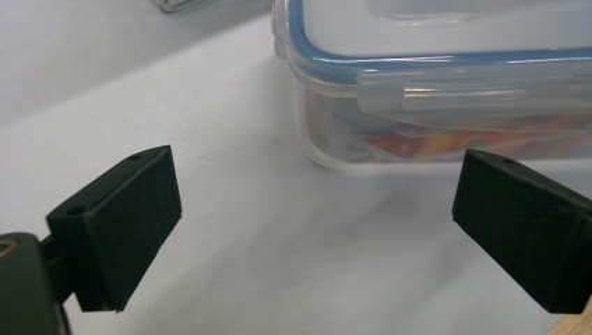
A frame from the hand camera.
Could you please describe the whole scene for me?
A pair of black gripper fingers reaches in from the left and right edges, above a pale grey-white surface. At the top right is a transparent lidded container with a blue seal and some orange and red contents showing through its side. Part of another object is just visible at the top edge, and a bit of something light brown shows in the bottom right corner.

So how far away from us is the surface at (518,317) in this picture? [millimetres]
Approx. 114 mm.

Where along the depth axis is the surface at (448,212), counting from the camera? [millimetres]
Approx. 136 mm.

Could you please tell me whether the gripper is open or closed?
The gripper is open.

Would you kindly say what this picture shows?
The picture shows two black gripper fingers over a pale surface, with a clear plastic container with blue edging on its lid just beyond them.

Range to the box near (432,90)? [millimetres]
Approx. 94 mm.

